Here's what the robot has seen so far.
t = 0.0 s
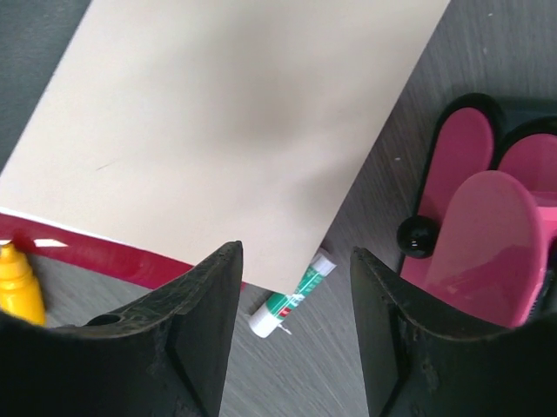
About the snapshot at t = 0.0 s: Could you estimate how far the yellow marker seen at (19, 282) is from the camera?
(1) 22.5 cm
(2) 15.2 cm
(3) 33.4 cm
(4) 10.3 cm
(1)
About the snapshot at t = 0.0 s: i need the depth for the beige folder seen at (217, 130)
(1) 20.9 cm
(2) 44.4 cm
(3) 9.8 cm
(1)
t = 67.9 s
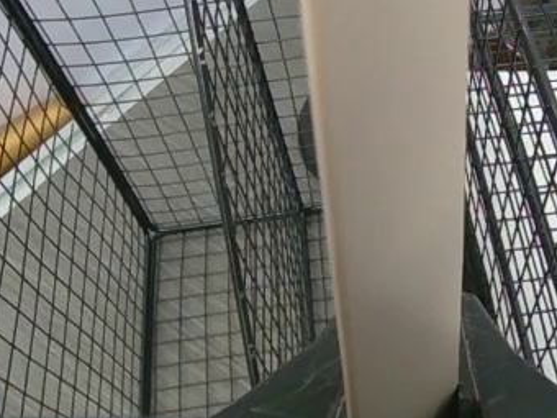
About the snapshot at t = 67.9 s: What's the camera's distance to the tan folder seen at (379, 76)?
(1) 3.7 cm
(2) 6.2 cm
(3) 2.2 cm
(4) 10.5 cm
(2)
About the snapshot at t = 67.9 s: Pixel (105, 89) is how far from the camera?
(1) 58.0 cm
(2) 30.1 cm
(1)
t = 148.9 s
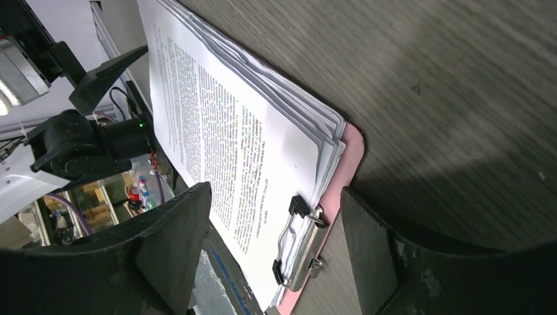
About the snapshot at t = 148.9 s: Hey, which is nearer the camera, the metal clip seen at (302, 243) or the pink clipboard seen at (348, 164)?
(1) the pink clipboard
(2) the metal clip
(1)
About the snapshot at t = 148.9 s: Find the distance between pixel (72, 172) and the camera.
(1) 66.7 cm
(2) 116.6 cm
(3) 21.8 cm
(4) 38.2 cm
(4)
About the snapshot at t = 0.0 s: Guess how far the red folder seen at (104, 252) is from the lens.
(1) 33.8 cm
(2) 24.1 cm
(2)
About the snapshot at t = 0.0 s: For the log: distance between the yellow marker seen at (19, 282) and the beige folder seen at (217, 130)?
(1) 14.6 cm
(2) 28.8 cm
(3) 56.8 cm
(1)
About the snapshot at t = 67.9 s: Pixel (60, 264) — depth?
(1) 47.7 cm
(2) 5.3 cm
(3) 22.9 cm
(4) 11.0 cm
(1)
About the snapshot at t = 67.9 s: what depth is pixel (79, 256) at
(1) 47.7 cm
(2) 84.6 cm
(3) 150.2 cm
(1)
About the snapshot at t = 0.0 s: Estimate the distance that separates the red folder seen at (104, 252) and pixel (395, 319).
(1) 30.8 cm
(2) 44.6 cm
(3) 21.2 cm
(3)
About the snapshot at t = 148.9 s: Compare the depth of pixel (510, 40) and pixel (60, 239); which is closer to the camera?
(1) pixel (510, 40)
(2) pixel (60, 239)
(1)
